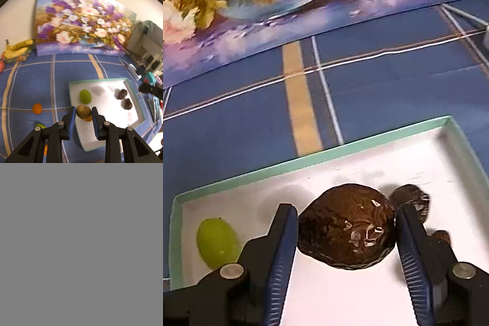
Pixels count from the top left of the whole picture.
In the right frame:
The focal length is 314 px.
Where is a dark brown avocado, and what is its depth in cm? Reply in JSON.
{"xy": [346, 233], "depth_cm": 10.7}
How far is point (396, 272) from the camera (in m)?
0.241
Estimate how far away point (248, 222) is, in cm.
28.8
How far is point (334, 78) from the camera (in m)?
0.373
